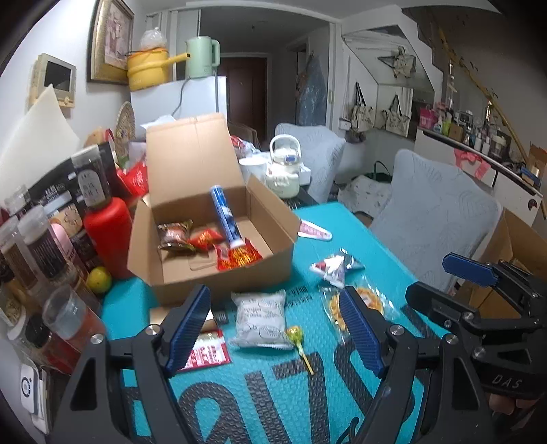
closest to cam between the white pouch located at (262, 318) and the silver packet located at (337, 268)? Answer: The white pouch.
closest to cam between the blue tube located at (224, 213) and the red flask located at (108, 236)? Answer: The red flask.
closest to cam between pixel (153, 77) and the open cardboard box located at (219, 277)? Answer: The open cardboard box located at (219, 277).
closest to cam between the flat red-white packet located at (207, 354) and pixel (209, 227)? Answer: The flat red-white packet located at (207, 354).
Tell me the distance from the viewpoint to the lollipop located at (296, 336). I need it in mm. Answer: Around 264 millimeters.
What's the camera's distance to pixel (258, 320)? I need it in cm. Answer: Around 26.9 centimeters.
